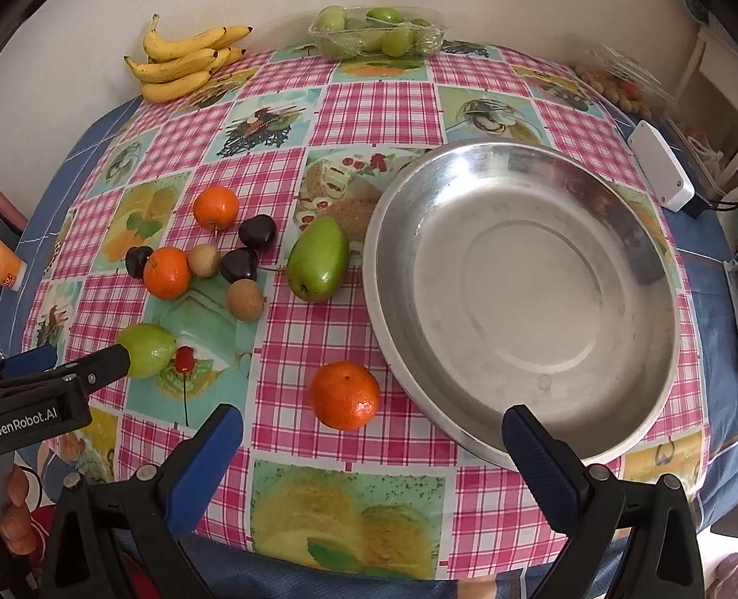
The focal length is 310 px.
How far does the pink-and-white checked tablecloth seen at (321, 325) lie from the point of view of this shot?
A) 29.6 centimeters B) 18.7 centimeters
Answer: B
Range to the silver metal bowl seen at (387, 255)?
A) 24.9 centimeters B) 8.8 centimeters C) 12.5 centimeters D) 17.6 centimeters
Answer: D
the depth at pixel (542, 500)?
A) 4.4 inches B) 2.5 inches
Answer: B
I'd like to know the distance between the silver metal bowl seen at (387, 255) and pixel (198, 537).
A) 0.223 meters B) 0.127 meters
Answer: A
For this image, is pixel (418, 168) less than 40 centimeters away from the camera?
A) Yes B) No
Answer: A
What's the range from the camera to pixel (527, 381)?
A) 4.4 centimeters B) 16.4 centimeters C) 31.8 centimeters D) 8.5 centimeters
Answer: B
